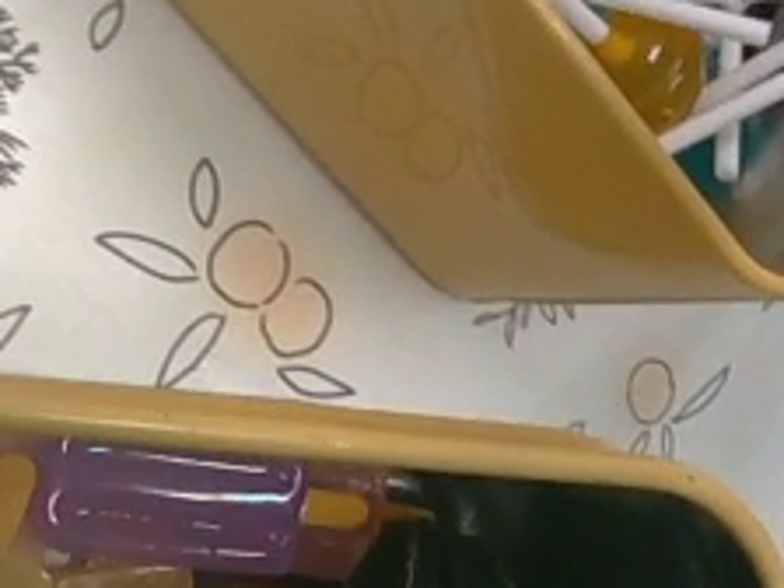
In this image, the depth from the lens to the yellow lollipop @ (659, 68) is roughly 14.9 cm.
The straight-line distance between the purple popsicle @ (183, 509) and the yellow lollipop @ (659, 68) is 6.9 cm.
